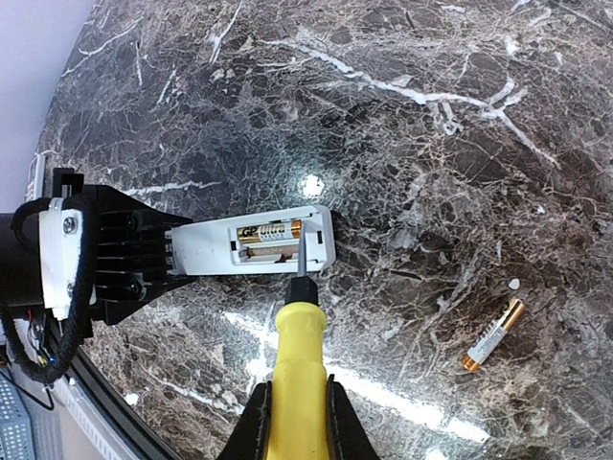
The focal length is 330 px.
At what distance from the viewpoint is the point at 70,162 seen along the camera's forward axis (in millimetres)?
384

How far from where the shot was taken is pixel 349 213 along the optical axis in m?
0.188

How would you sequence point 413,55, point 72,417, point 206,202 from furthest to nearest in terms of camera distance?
point 72,417 → point 206,202 → point 413,55

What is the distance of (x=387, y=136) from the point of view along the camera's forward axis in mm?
181

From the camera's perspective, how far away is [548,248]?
0.134 metres

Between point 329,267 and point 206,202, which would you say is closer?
point 329,267

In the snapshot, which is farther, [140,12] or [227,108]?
[140,12]

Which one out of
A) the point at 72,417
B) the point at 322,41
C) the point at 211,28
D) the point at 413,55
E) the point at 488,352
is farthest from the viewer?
the point at 72,417

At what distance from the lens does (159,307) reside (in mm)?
257

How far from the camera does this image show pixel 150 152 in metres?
0.283

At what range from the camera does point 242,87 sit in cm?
23.7

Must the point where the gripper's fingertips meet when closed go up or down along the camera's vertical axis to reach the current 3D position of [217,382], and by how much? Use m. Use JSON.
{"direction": "down", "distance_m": 0.061}

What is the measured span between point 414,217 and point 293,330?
9.8 centimetres

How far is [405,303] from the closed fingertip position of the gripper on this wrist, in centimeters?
9.5

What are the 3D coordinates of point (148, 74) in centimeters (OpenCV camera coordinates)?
(-16.3, -17.1, 30.6)

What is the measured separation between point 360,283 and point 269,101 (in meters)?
0.141

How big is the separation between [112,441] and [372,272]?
0.354 meters

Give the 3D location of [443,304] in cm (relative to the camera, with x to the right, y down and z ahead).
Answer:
(7.7, 3.8, 15.8)

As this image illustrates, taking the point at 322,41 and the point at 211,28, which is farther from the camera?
the point at 211,28

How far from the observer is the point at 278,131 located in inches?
8.53

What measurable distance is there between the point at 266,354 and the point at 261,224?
0.281ft

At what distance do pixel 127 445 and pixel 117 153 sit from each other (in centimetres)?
32.0

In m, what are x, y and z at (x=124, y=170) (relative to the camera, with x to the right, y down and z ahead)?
(-0.179, -0.063, 0.303)

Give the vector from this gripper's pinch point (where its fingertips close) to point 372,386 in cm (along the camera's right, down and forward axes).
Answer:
(4.2, 3.7, 7.7)

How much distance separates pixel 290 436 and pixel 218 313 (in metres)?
0.170

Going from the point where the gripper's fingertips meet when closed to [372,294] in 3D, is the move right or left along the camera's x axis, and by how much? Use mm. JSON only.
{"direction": "right", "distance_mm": 41}

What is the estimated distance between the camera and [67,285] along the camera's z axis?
0.362ft
